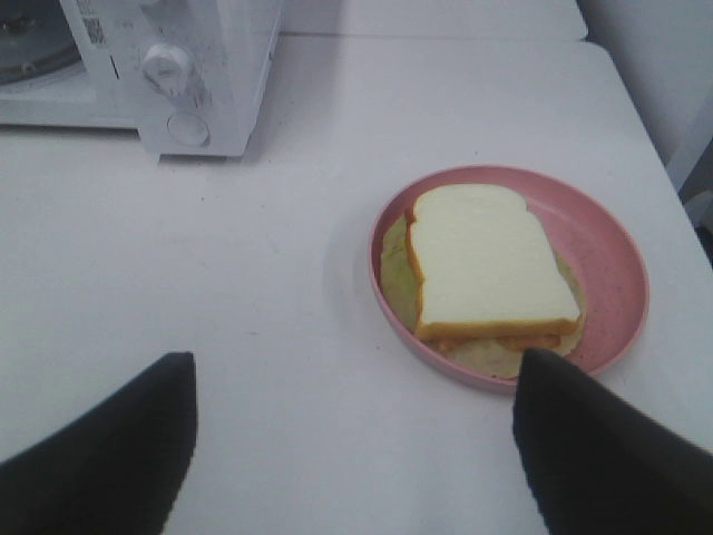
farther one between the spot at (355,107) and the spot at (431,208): The spot at (355,107).
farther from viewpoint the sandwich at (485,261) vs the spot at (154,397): The sandwich at (485,261).
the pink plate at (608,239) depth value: 0.439 metres.
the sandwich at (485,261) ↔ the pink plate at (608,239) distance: 0.117 metres.
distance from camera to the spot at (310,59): 0.657 metres.
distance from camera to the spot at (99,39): 0.437 metres.
